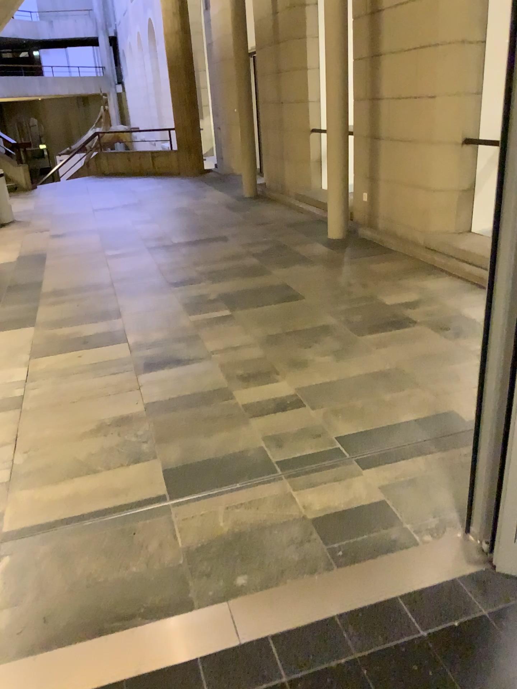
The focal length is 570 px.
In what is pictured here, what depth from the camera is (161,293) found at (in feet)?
15.0

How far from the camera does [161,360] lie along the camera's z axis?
3.40 metres

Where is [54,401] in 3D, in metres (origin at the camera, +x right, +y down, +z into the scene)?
(-1.07, 0.34, 3.01)

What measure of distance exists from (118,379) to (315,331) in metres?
1.27

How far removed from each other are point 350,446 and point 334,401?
1.32ft

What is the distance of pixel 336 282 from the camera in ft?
15.0

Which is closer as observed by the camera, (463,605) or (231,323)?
(463,605)

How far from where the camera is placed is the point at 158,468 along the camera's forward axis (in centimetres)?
239

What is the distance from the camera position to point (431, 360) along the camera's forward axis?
3.12 metres

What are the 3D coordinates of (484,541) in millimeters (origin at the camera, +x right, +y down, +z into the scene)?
(727, 653, 1833)

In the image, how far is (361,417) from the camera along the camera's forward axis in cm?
266

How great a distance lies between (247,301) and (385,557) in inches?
105

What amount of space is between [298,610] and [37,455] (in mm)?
1428

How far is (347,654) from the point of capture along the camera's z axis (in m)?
1.54

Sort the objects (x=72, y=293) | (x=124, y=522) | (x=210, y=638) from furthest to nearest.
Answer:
(x=72, y=293) > (x=124, y=522) > (x=210, y=638)

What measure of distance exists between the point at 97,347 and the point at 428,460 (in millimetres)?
2226

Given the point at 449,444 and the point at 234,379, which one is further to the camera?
the point at 234,379

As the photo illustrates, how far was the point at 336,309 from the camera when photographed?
4.01m

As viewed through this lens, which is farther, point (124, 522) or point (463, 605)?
point (124, 522)

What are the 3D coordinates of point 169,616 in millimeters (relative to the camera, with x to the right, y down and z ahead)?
(-259, 824, 1690)

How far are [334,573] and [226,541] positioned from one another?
39 cm

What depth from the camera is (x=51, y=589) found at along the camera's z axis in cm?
181

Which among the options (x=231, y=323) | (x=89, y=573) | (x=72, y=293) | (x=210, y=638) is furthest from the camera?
(x=72, y=293)
